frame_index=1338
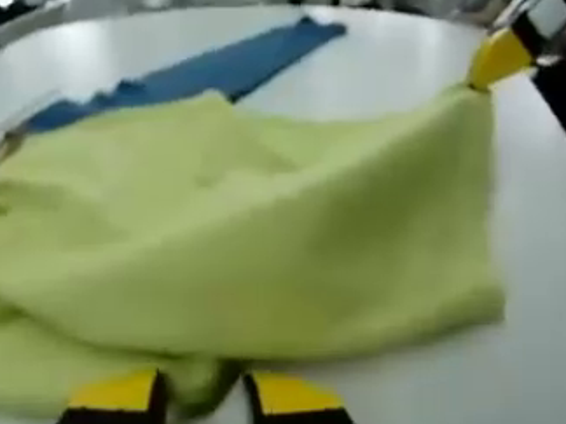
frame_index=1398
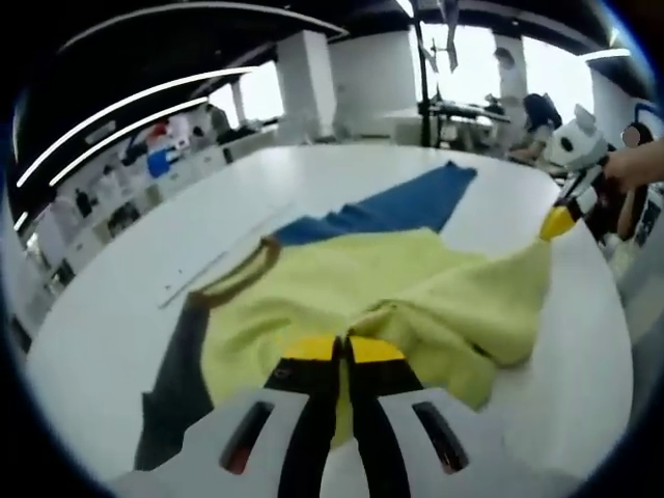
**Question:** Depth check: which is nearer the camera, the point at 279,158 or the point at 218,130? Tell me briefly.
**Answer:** The point at 279,158, by the look of it.

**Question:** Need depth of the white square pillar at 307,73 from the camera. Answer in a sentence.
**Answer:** It's roughly 3.090 m from the lens.

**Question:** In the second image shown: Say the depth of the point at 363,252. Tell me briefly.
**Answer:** Looks like 0.243 m.

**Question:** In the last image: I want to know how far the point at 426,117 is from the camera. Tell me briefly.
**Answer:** Approximately 0.756 m.

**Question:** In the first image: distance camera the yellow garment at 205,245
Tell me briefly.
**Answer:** 0.132 m or so.

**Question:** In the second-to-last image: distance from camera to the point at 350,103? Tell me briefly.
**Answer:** Roughly 0.301 m.

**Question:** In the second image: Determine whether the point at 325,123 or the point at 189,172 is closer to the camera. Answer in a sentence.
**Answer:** It looks like the point at 189,172 is nearer.

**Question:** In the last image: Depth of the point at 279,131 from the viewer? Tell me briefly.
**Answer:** Estimated at 2.277 m.

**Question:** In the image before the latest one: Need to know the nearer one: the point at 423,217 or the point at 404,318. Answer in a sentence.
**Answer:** The point at 404,318 is closest.

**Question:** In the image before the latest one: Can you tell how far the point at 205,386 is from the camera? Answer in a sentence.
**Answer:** It's 0.119 m away.

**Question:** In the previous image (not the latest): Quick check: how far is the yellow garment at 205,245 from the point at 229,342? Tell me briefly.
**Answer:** About 0.036 m.

